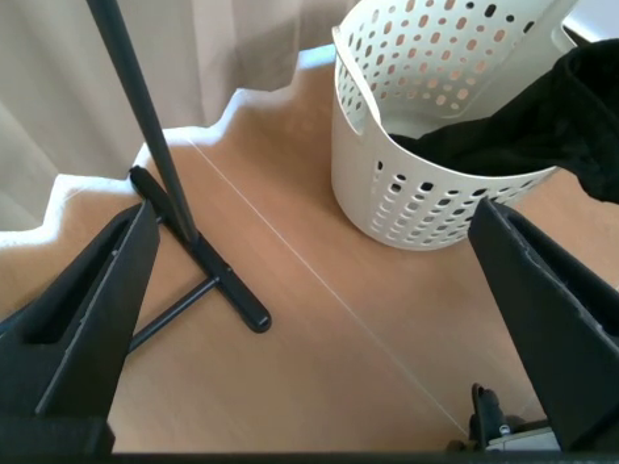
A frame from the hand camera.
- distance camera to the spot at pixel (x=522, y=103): 25.1 inches
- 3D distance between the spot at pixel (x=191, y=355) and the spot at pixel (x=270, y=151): 16.8 inches
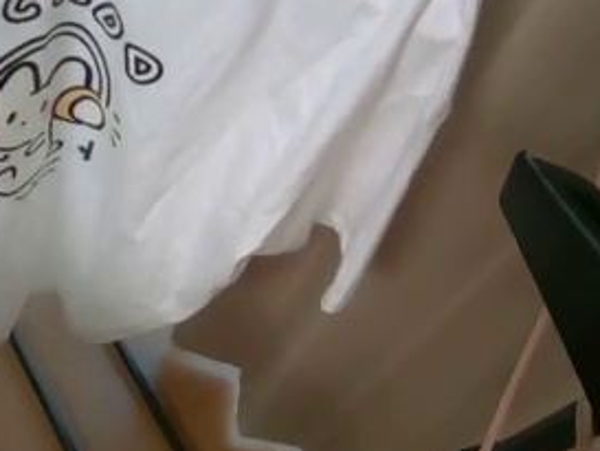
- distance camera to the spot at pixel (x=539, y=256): 5.1 inches
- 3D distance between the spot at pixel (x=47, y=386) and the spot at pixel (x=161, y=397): 7.7 inches
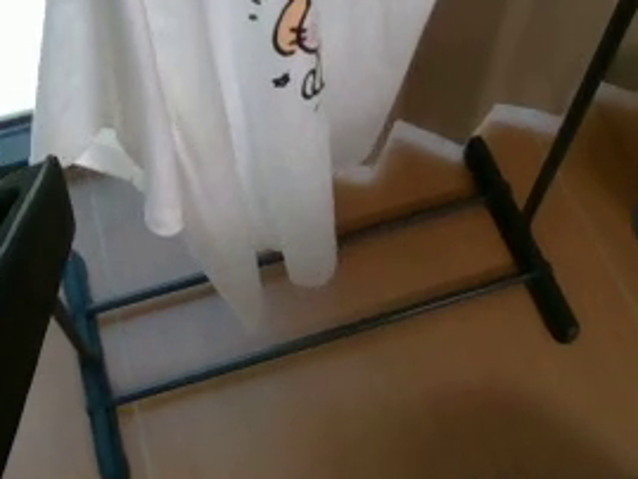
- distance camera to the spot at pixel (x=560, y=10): 46.4 inches
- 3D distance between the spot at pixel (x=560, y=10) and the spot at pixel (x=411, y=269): 18.3 inches
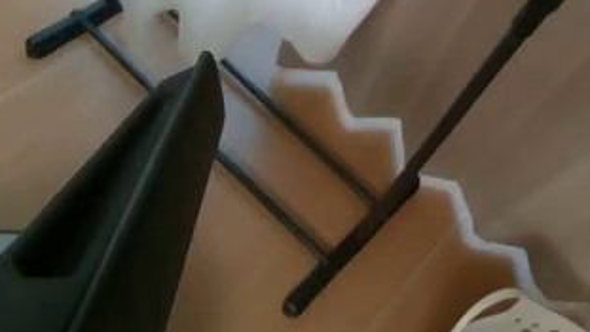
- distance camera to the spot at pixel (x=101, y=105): 50.0 inches
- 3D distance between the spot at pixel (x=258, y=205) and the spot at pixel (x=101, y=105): 14.3 inches
